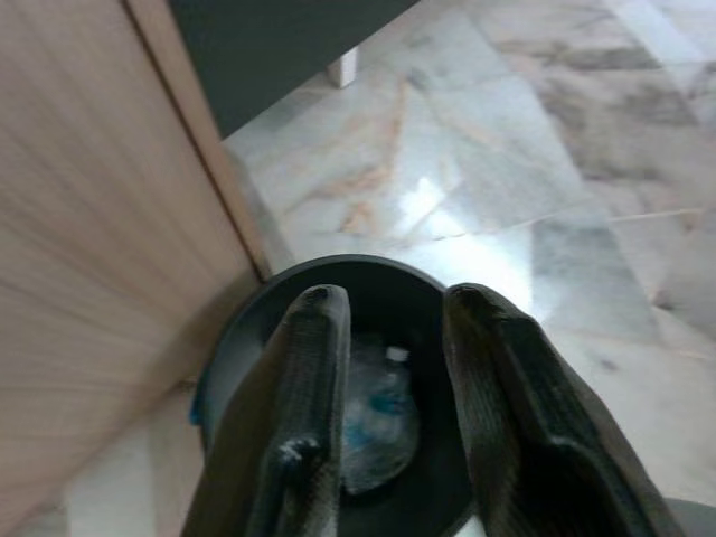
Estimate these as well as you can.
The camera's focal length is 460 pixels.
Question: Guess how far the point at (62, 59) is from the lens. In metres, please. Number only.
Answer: 0.188

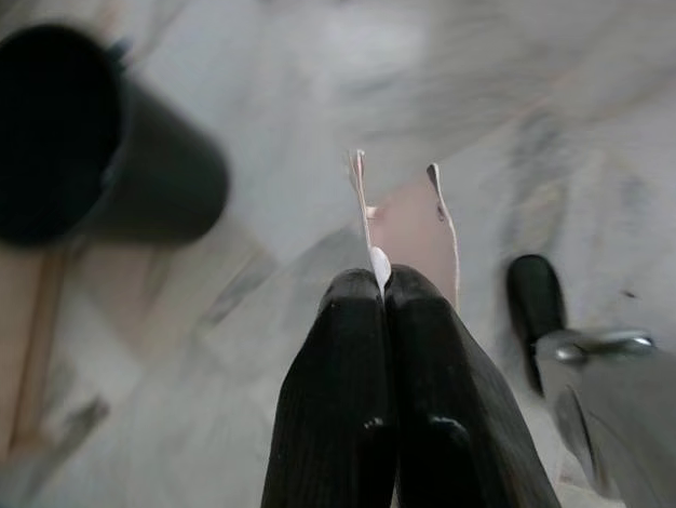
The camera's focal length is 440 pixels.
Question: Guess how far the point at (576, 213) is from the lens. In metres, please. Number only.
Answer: 0.594

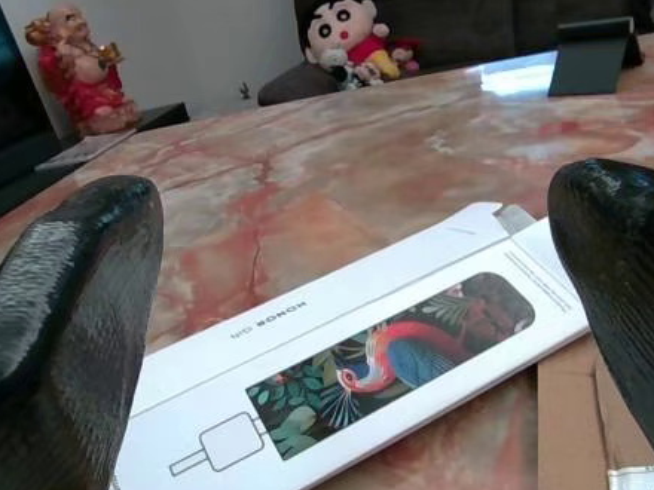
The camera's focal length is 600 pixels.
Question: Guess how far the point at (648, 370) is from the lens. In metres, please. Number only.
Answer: 0.077

